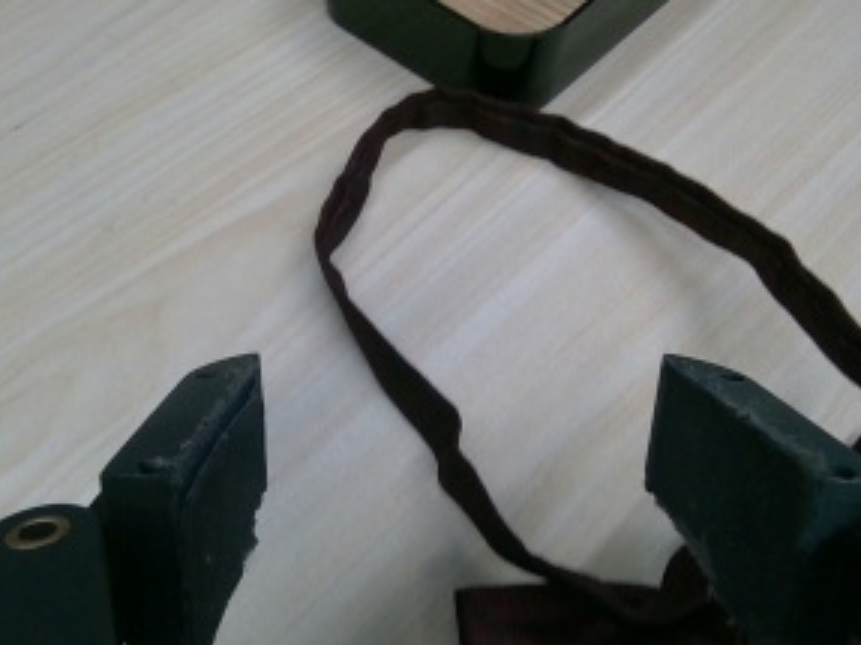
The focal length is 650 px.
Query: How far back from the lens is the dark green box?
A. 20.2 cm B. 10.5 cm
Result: A
